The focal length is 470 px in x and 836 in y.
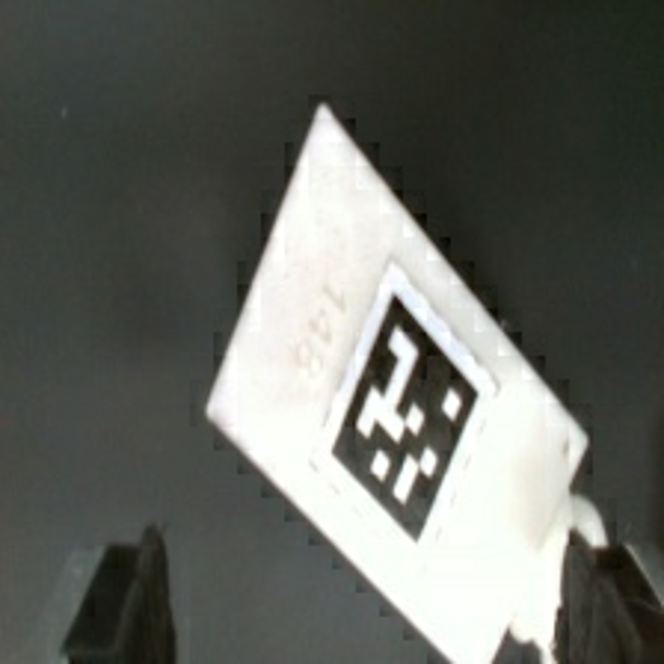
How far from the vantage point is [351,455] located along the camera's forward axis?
83mm

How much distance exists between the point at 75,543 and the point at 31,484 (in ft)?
0.042

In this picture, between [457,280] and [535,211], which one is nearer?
[457,280]

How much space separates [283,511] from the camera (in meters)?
0.120

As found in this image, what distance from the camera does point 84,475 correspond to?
0.112m

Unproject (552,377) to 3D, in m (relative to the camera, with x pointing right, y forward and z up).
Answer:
(0.057, 0.125, -0.008)

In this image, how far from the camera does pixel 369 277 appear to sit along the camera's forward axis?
7.9 centimetres

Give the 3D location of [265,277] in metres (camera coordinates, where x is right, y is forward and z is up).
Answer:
(-0.012, 0.077, 0.005)

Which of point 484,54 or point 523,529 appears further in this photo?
point 484,54

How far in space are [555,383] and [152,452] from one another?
0.340ft

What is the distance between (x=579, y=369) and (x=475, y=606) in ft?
0.186

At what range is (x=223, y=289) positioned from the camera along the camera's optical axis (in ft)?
0.364

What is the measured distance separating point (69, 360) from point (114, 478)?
1.9cm

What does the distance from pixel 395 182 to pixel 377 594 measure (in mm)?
62

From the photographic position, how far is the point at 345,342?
0.080 meters

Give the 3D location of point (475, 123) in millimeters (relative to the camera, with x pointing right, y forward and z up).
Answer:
(34, 113, 28)

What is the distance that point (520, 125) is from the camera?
0.376 ft

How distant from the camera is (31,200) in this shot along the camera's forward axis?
10.3 centimetres

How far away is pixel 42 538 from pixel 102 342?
0.103ft

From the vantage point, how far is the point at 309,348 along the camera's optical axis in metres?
0.080

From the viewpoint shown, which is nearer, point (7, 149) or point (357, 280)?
point (357, 280)
